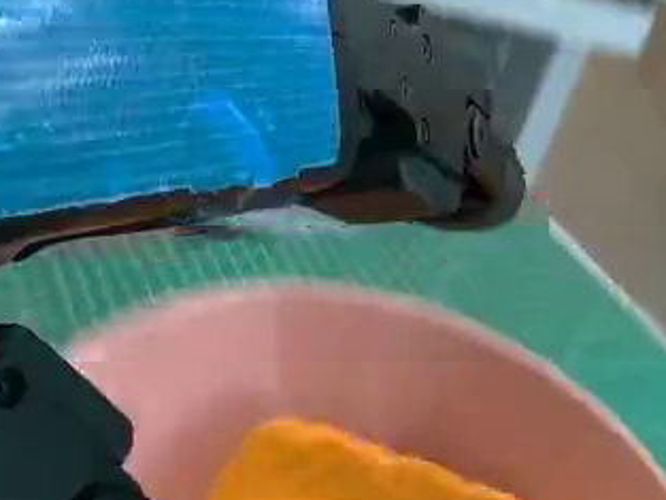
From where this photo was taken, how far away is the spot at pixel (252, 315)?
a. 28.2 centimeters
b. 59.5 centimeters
a
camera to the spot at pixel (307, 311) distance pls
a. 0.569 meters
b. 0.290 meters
b
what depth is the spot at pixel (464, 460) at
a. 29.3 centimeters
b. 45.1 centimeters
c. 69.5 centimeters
a
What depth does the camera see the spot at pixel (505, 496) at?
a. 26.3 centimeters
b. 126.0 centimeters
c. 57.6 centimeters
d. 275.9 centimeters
a
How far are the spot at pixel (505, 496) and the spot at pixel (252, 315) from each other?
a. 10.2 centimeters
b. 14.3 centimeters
a
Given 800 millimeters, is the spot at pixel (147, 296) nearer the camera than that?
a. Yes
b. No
a
